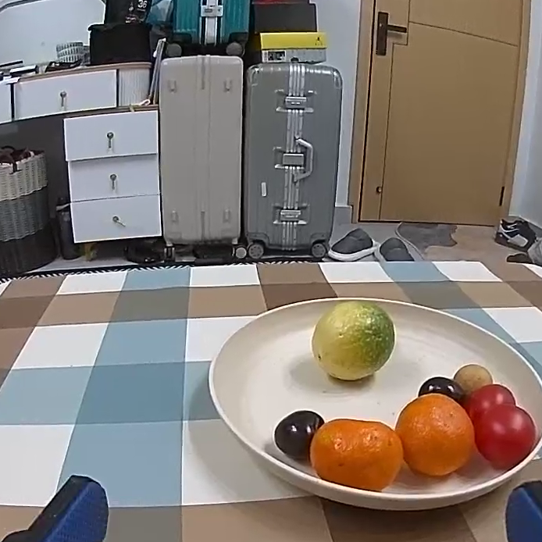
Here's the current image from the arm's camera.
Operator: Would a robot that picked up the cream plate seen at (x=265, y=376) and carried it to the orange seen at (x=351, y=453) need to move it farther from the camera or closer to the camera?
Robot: closer
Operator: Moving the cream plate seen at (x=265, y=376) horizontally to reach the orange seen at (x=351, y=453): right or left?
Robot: right
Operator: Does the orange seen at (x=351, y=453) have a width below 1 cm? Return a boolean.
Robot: false
